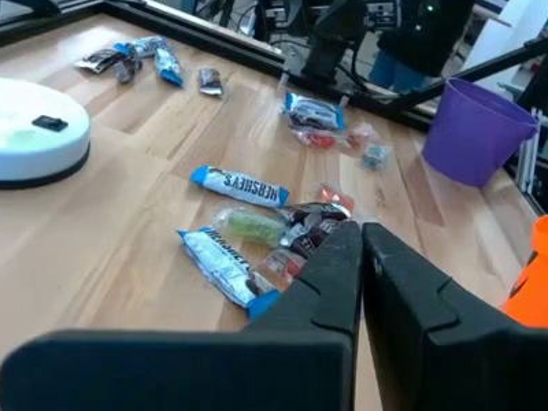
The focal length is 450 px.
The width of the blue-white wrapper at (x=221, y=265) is 3cm.
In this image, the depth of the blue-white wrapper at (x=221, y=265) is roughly 32cm.
